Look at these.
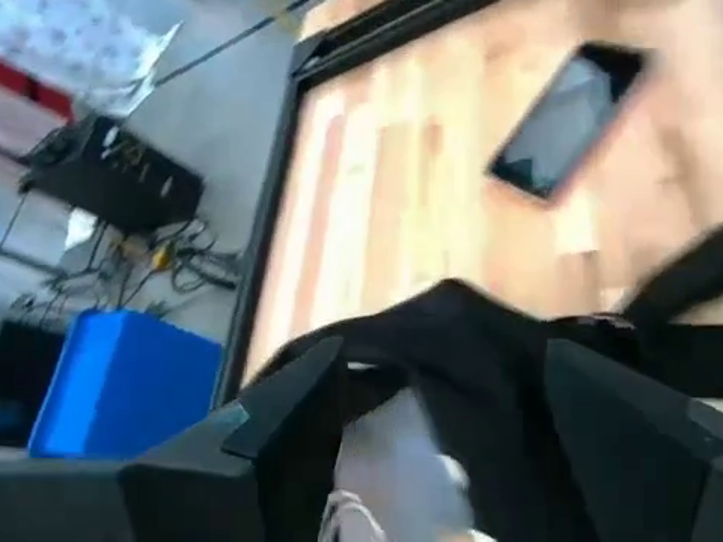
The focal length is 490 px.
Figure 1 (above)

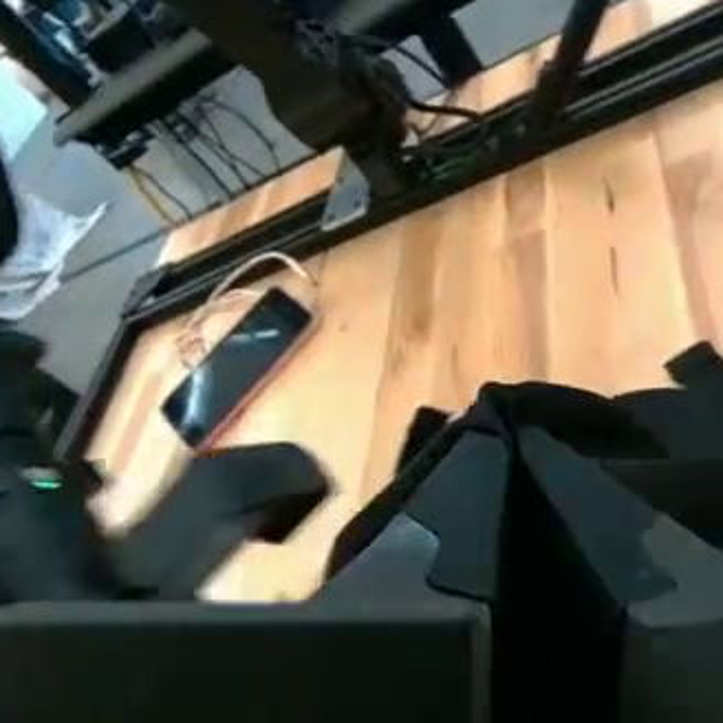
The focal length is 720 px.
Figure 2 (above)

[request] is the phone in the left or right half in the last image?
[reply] left
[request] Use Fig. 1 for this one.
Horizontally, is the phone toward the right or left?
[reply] right
